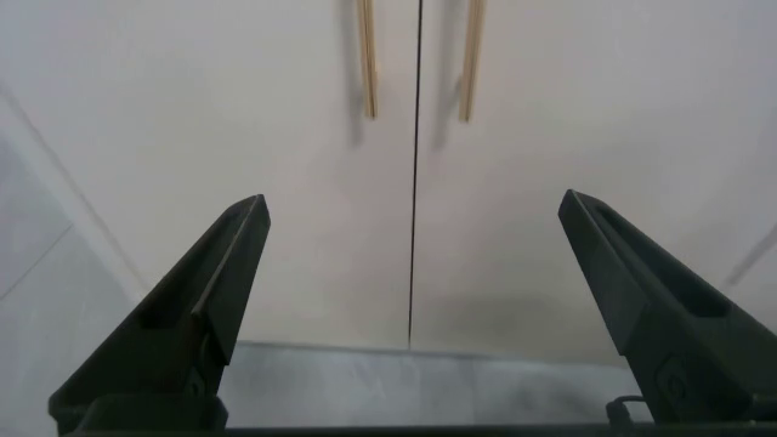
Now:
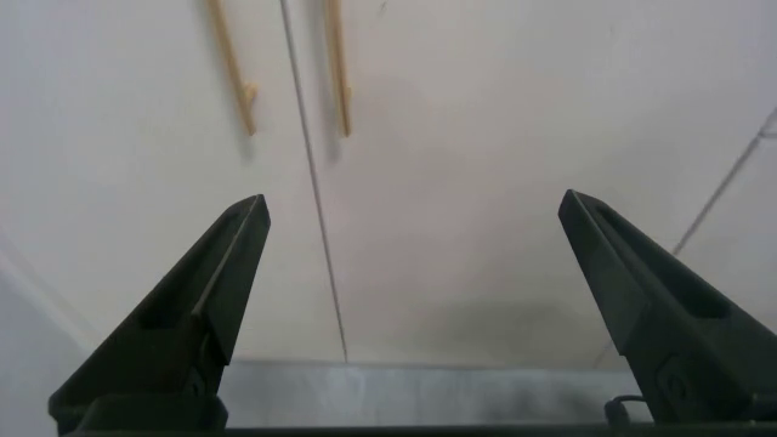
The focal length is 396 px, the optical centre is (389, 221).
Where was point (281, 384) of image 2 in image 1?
[289, 370]
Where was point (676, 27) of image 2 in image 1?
out of view
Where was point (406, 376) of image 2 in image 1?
[412, 366]
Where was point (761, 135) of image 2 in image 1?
out of view
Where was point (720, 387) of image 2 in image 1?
on the gripper
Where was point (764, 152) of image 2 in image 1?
out of view
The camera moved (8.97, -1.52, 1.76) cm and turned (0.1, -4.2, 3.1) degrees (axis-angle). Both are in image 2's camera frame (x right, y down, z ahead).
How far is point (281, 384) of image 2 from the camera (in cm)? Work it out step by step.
Same point in image 1: (289, 370)
Lens distortion: small
With the camera's turn undone = (289, 370) rotated by (-0.1, 4.2, -3.1) degrees = (327, 373)
Shift in x = 327 - 281 = 46 px
Pixels from centre = 327 - 389 = -62 px
Depth = (focal length * move right - pixels from centre * move ahead) / shift = (396 * 8.97 - (-62) * 1.76) / 46 = (3552.12 - (-109.12)) / 46 = 3661.24 / 46 = 79.6 cm
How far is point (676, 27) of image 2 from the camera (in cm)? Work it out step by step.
Same point in image 1: out of view, so can't triangulate
Depth by eye: about 28.3 cm
